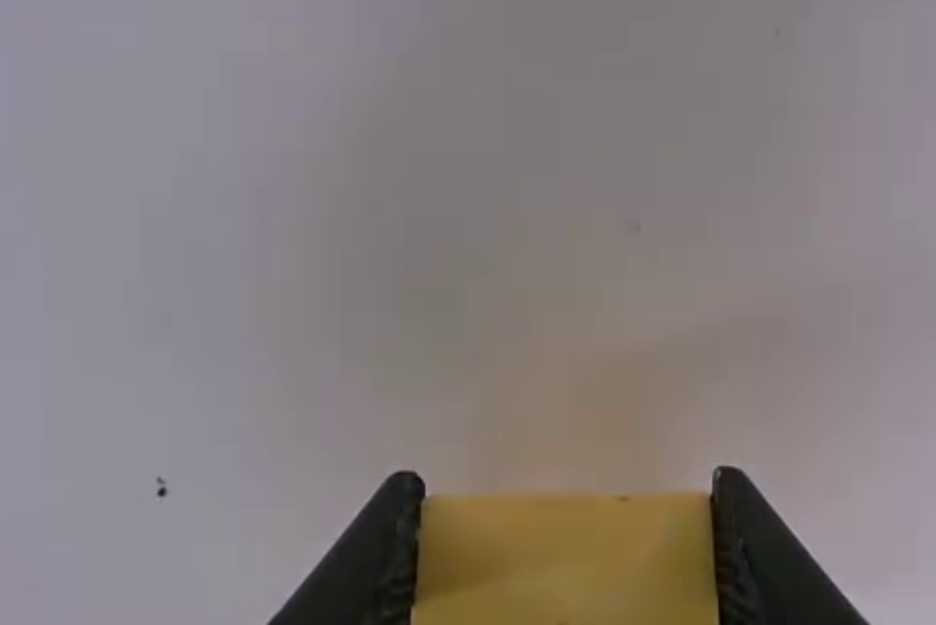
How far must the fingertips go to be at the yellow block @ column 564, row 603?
0.015 meters
